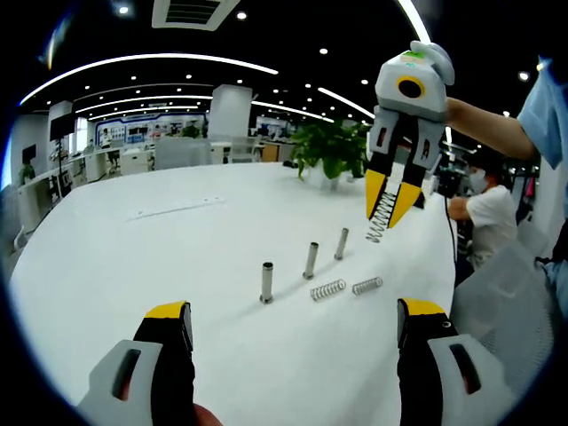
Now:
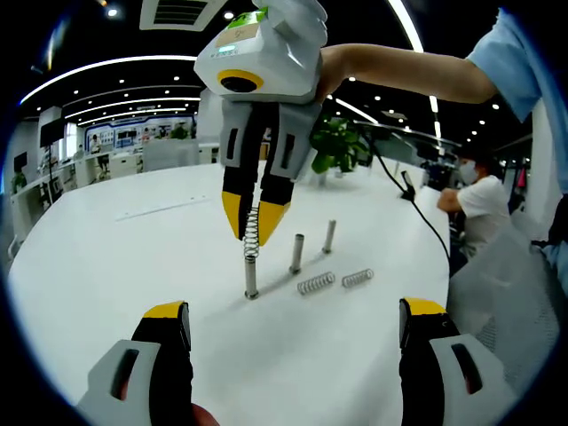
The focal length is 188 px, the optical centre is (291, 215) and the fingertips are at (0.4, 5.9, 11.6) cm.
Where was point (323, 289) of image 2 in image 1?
[334, 296]
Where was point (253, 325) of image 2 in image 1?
[266, 328]
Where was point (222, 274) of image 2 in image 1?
[236, 278]
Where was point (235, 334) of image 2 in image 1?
[248, 337]
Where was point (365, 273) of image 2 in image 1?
[374, 281]
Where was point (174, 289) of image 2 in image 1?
[185, 292]
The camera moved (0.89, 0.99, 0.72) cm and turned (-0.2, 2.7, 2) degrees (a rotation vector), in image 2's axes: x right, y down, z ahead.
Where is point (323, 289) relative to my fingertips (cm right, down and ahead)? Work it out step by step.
Match in image 1: (334, 296)
Lens distortion: small
With the camera's turn undone = (334, 296) rotated by (0.2, -2.7, -2) degrees = (327, 293)
Shift in x = 327 − 323 = 4 px, too small to triangulate
Depth ≈ 23.7 cm
Right of the camera ≈ 4.4 cm
Down from the camera ≈ 10.0 cm
From the fingertips = (right, down, depth) − fingertips = (4.4, 10.0, 23.7) − (0.4, 5.9, 11.6) = (4.0, 4.1, 12.1) cm
Would closing now pinch that exact spot? no
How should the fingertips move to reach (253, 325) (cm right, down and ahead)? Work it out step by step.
Match in image 1: (266, 328)
Lens distortion: too large to triangulate
Depth ≈ 17.4 cm
Right of the camera ≈ -4.1 cm
Down from the camera ≈ 11.7 cm
From the fingertips = (right, down, depth) − fingertips = (-4.1, 11.7, 17.4) − (0.4, 5.9, 11.6) = (-4.5, 5.8, 5.8) cm
Would closing now pinch that exact spot? no
